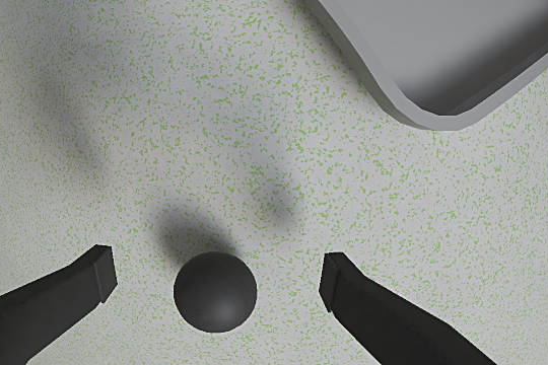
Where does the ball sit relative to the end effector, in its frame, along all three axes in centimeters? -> 0.0 cm left, 1.3 cm down and 0.2 cm forward to get there.
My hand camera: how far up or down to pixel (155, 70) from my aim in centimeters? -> Roughly 10.8 cm up.
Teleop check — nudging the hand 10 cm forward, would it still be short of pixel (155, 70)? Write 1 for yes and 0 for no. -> 0
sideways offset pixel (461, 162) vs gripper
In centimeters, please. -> Maybe 14.6 cm right.
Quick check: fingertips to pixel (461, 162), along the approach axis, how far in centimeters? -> 1.1 cm.
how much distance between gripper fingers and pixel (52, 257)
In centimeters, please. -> Pixel (52, 257) is 20.8 cm away.
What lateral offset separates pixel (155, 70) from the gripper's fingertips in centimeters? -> About 4.3 cm left.
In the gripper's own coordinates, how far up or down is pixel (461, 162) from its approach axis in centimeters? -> 5.6 cm up.
